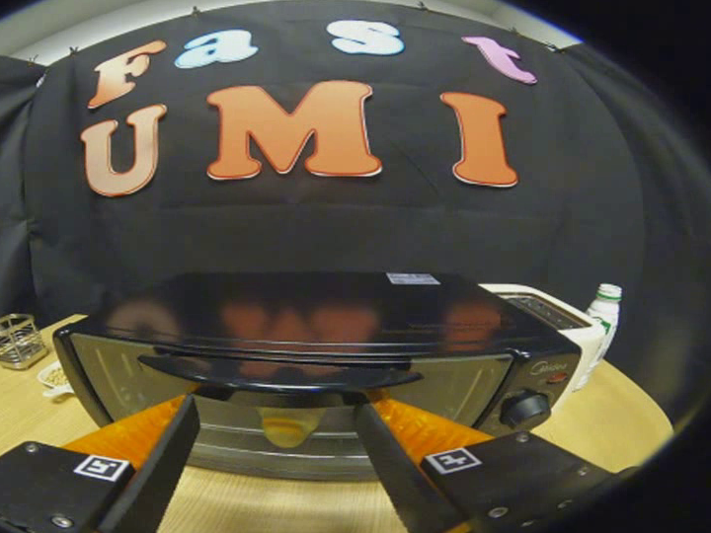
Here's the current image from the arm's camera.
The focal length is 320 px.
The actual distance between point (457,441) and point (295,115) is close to 27 inches.
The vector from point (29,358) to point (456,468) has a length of 29 inches.
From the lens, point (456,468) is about 3 inches away.
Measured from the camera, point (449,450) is 3 inches away.
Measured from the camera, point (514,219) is 26 inches away.
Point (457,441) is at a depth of 4 inches.
